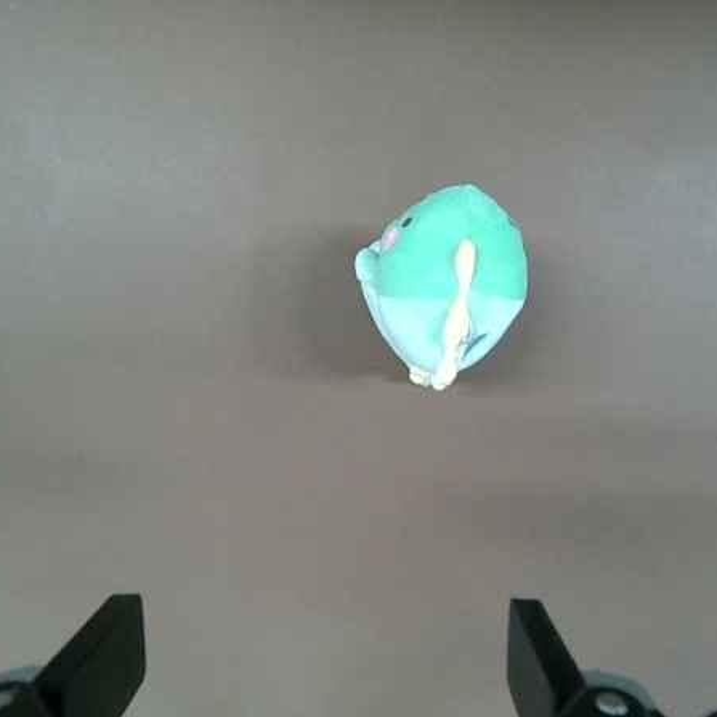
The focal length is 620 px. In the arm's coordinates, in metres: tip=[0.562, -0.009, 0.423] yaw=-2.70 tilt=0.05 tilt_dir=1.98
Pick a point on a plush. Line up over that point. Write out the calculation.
Plush: pixel (445, 273)
Going straight down, the gripper lands at: (357, 377)
Gap right in the picture: about 0.060 m
Gap up in the picture: about 0.092 m
Picture right, in the arm's axes = (cos(yaw), sin(yaw)) = (cos(-2.70), sin(-2.70)) = (-0.904, -0.427)
Picture up, in the arm's axes = (-sin(yaw), cos(yaw)) = (0.427, -0.904)
Move = gap right * picture right + gap up * picture up = 0.060 * (-0.904, -0.427) + 0.092 * (0.427, -0.904) = (-0.015, -0.109) m
Goal = tip + move = (0.562, -0.009) + (-0.015, -0.109) = (0.547, -0.118) m
Length of the move = sqrt((-0.015)^2 + (-0.109)^2) = 0.110 m
Already lined up (within 0.02 m)? 0.110 >= 0.02, so no
